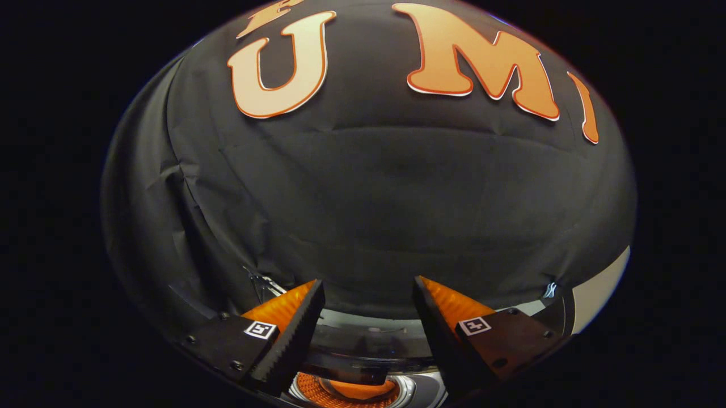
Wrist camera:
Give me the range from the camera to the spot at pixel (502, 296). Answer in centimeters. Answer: The depth of the spot at pixel (502, 296) is 63.8 centimeters.
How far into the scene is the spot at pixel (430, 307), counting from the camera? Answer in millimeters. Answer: The z-distance from the camera to the spot at pixel (430, 307) is 99 millimeters.
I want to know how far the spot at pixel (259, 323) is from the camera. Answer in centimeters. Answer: The z-distance from the camera to the spot at pixel (259, 323) is 6.7 centimeters.
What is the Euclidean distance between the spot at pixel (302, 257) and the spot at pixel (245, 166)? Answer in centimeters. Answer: The direct distance between the spot at pixel (302, 257) and the spot at pixel (245, 166) works out to 41.8 centimeters.
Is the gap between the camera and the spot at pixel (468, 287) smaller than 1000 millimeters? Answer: Yes.
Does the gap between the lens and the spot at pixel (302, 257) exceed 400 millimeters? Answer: Yes.
